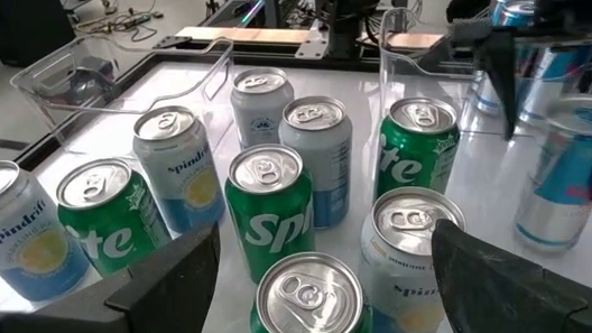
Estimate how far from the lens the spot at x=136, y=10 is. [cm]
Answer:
Looks like 371.8 centimeters.
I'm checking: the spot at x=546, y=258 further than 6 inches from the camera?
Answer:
yes
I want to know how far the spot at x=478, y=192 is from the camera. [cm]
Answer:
The depth is 40.5 centimeters.
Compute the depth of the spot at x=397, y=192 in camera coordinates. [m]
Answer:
I'd estimate 0.239 meters.
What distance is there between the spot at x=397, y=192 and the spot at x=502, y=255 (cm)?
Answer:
Roughly 15.9 centimeters.
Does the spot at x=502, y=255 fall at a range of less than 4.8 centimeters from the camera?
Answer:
no
